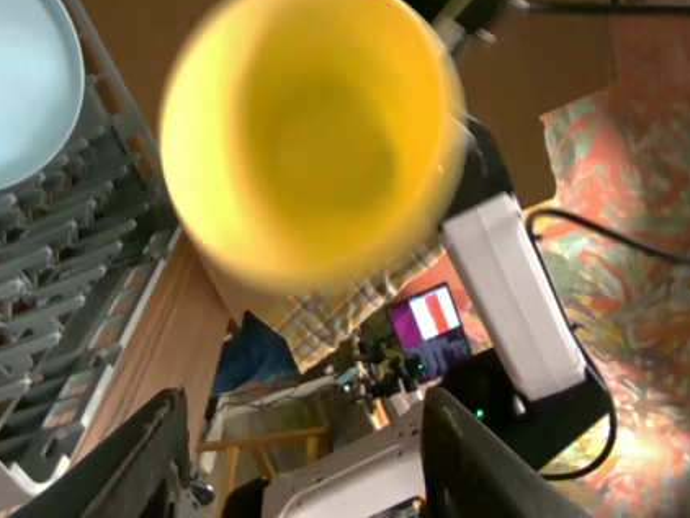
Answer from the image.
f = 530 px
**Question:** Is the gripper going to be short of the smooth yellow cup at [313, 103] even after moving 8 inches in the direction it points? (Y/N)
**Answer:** N

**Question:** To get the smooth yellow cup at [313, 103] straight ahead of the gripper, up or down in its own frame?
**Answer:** up

